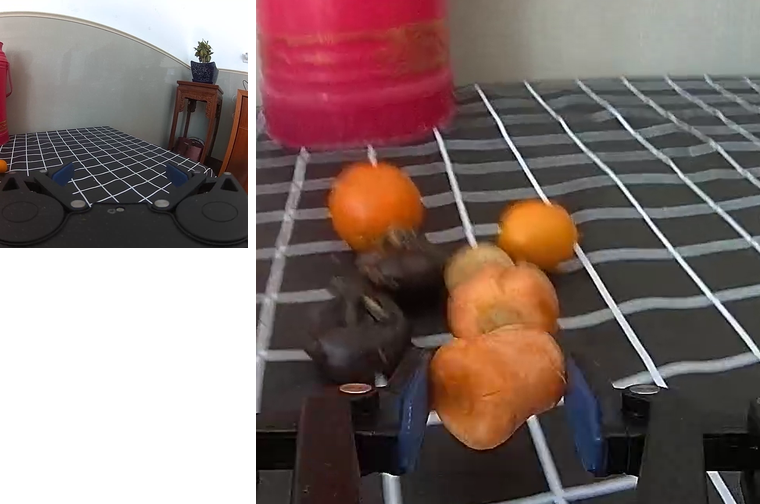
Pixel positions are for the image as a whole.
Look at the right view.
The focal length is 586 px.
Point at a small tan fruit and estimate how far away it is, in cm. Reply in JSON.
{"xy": [474, 260], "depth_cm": 21.9}
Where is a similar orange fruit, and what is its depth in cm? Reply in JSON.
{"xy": [501, 300], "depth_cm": 18.7}
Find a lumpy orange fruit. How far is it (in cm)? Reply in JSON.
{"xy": [498, 381], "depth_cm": 12.6}
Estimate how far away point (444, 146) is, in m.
0.382
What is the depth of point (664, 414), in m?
0.090
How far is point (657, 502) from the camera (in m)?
0.067
